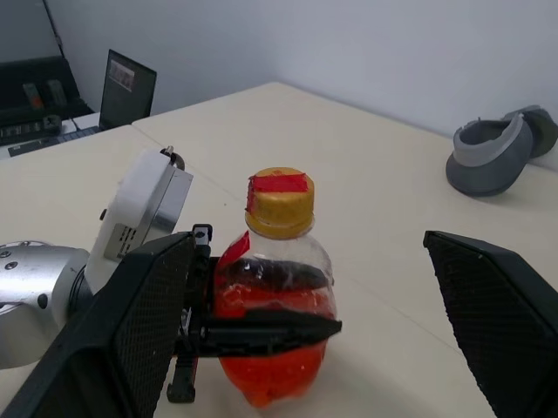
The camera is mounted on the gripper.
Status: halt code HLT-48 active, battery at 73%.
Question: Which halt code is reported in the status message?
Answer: HLT-48

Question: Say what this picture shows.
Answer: A robot gripper is holding a capped bottle of red-orange liquid above a light table, seen from between another gripper's dark fingers.

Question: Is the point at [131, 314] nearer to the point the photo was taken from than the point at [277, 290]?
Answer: Yes

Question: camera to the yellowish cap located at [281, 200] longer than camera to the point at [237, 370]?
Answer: No

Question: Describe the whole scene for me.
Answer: A robot arm with a black gripper holds a clear bottle of red-orange liquid with a yellowish cap over a pale table. Two dark gripper fingers frame the view on the left and right. A grey rounded object sits towards the back right, and dark equipment is at the back left near a plain wall.

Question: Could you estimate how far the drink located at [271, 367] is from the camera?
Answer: It's roughly 188 millimetres from the lens.

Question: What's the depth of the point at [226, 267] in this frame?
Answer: The point at [226, 267] sits about 171 millimetres away.

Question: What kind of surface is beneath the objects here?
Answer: A pale, cream-coloured tabletop

